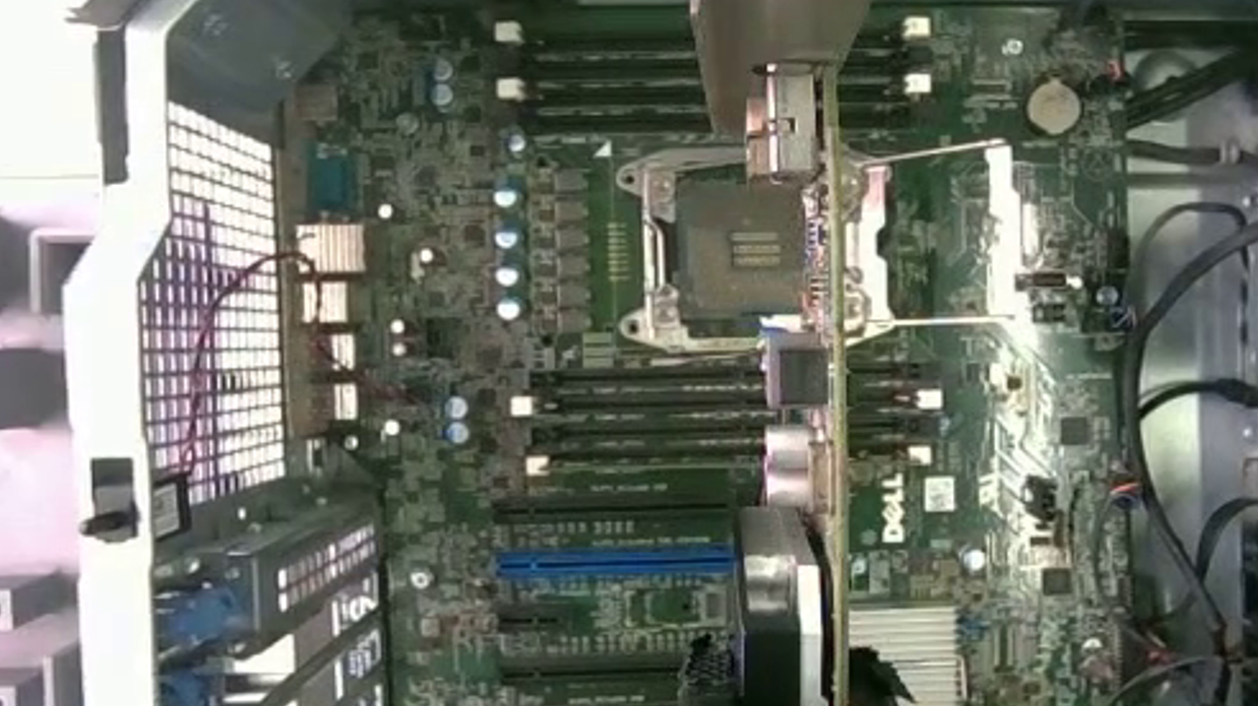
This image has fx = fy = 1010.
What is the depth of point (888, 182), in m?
0.374
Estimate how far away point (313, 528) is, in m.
0.312
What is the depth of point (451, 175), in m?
0.375
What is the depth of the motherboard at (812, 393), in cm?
37.7
